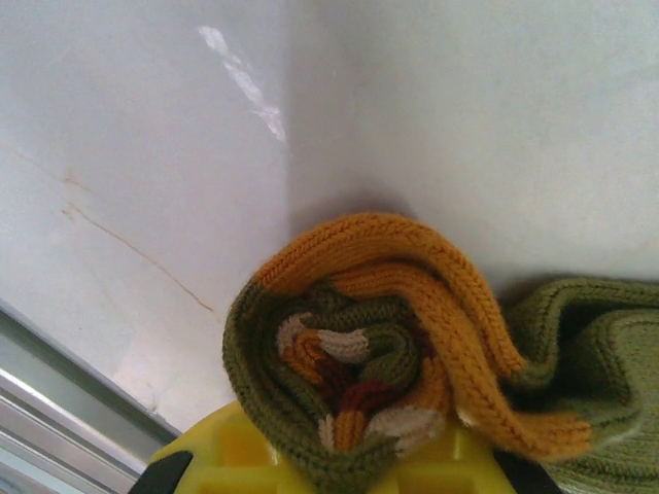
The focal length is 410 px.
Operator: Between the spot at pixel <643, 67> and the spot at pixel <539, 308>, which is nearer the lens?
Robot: The spot at pixel <643, 67>
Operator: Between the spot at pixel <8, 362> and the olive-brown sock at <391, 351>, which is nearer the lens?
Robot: The olive-brown sock at <391, 351>
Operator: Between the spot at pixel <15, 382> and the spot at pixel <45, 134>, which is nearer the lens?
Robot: The spot at pixel <45, 134>
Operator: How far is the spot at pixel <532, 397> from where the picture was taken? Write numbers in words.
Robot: Three inches
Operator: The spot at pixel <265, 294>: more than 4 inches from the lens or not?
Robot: No
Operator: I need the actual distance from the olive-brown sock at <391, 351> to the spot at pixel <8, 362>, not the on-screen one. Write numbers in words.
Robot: Five inches
